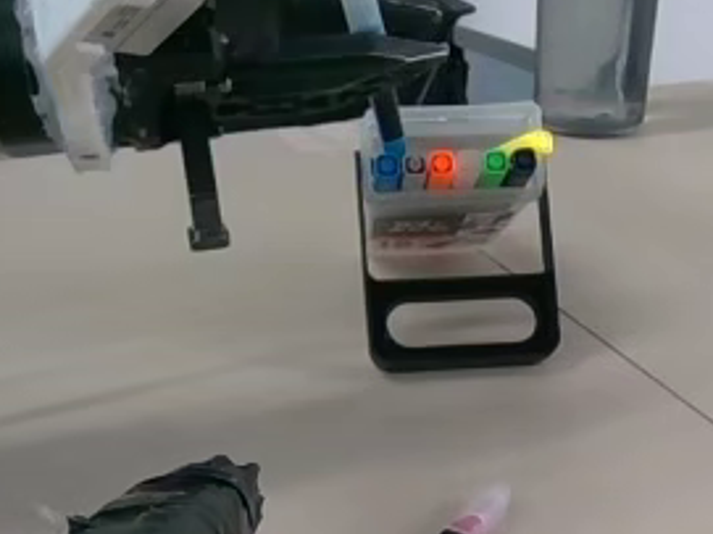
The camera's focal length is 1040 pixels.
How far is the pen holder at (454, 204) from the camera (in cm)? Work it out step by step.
Actual size: about 10.4 cm
Opposite edges: (447, 108), (466, 366)
Apparent size = sqrt((466 - 447)^2 + (366 - 108)^2) = 259 px
Distance from the camera = focal length * actual size / apparent size = 1040 * 10.4 / 259 = 41.8 cm
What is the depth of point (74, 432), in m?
0.376
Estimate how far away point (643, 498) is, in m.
0.336
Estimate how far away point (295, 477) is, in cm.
34.9
